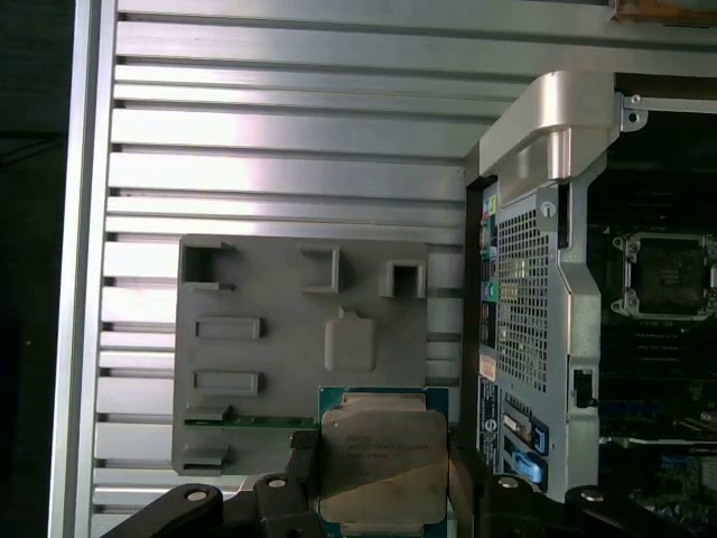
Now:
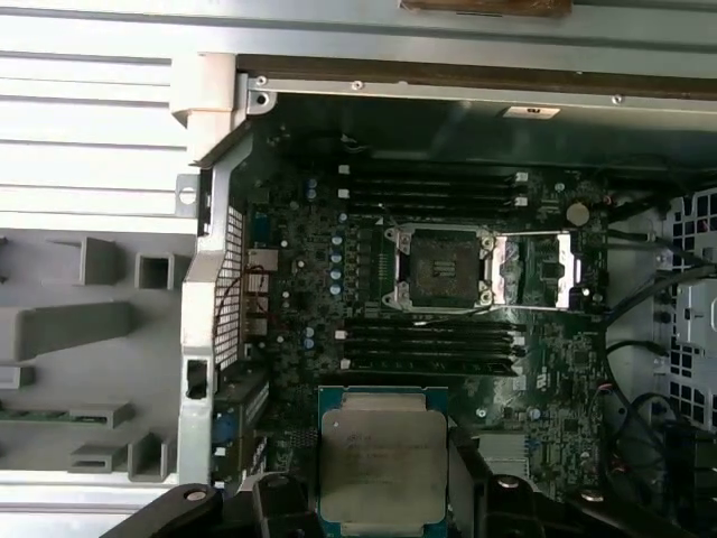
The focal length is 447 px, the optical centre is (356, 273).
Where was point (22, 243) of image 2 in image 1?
[253, 252]
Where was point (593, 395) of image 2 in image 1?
out of view
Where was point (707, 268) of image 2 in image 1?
out of view
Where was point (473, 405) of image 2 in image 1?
[697, 409]
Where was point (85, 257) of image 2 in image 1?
[338, 265]
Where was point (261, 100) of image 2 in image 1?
[632, 118]
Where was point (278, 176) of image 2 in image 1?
hidden
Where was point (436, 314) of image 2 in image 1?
[662, 320]
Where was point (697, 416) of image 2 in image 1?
out of view
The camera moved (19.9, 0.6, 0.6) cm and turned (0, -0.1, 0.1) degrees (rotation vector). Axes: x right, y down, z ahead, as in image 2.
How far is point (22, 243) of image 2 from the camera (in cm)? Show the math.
Match in image 1: (253, 252)
Lens distortion: small
Corrected for the turn = (253, 252) rotated by (0, 0.1, -0.1) degrees = (254, 252)
Shift in x = 254 - 22 = 232 px
Pixels from centre = 254 - 356 = -102 px
Depth = (focal length · move right - pixels from centre · move ahead) / shift = (447 · 19.9 - (-102) · 0.6) / 232 = (8895.3 - (-61.2)) / 232 = 8956.5 / 232 = 38.6 cm
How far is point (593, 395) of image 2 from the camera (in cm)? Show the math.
Match in image 1: out of view, so can't triangulate
Estimated depth ≈ 38.1 cm
